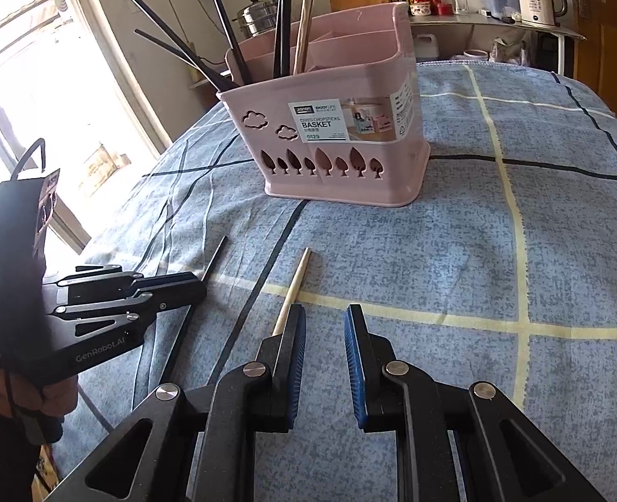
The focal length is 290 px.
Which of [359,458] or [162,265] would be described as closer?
[359,458]

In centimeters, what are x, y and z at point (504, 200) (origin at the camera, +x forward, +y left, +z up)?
(17.2, -14.4, 3.7)

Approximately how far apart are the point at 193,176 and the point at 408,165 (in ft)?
0.93

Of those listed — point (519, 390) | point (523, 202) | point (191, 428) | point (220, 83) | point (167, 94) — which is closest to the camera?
point (191, 428)

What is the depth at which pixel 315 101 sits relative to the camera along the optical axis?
0.17m

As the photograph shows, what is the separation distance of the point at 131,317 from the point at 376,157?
18.7 cm

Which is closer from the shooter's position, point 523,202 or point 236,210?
point 523,202

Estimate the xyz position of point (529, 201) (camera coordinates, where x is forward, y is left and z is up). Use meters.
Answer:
(0.162, -0.163, 0.035)

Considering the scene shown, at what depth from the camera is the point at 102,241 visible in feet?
1.14

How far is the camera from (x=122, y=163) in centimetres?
313.1

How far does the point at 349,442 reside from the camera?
0.12 meters

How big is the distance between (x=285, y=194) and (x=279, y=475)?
0.22 meters

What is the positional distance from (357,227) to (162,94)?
141.4 cm

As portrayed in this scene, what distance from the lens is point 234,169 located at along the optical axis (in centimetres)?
31.7

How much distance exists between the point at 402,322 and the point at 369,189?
10.8cm

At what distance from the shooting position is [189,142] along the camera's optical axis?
464mm

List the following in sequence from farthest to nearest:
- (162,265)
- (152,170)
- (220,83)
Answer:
1. (152,170)
2. (162,265)
3. (220,83)

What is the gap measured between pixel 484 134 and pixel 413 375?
0.26m

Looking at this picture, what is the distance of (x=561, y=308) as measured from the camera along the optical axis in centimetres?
11.2

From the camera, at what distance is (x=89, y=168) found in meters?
2.90

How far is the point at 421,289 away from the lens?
158 mm

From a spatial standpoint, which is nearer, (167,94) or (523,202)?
(523,202)

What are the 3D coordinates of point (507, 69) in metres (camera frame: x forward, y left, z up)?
(0.313, -0.323, 0.299)
